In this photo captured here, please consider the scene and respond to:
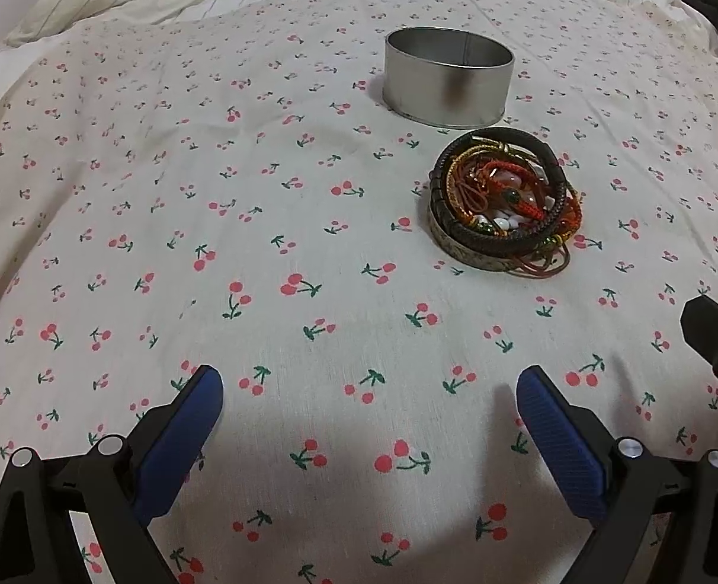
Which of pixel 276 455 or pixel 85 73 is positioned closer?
pixel 276 455

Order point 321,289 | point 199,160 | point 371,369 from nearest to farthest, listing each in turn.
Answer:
point 371,369, point 321,289, point 199,160

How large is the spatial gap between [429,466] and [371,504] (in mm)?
23

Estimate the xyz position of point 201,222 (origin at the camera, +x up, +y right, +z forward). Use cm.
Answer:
(4.0, -9.3, 20.0)

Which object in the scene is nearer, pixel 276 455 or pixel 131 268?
pixel 276 455

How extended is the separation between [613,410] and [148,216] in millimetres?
273

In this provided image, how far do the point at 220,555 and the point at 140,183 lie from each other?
24.1 cm

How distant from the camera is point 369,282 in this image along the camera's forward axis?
159 millimetres

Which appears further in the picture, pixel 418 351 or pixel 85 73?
pixel 85 73

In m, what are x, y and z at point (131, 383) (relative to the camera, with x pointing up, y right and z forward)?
(-0.044, -0.104, 0.141)

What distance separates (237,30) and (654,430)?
1.838 ft

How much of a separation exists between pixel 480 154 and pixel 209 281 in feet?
0.509

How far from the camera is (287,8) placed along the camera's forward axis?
412mm

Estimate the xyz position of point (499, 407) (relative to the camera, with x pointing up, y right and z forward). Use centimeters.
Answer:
(-4.2, 5.0, 12.1)

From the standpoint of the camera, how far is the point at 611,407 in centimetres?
11.3

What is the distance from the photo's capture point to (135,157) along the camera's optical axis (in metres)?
0.250

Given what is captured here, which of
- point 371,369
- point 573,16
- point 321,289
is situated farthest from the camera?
point 573,16

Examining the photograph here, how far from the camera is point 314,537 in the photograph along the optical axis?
0.102 metres

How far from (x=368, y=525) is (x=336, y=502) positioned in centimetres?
1.3

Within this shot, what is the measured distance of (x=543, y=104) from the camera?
0.245 metres

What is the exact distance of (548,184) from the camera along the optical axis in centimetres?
16.7

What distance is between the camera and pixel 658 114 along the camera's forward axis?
9.35 inches

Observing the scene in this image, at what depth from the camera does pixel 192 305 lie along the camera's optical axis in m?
0.161
